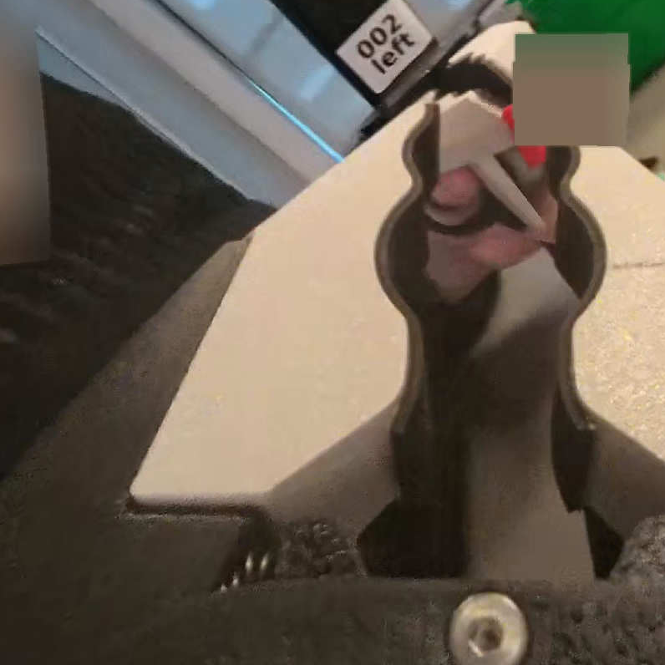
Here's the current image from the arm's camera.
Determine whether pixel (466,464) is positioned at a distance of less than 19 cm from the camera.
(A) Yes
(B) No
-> (B)
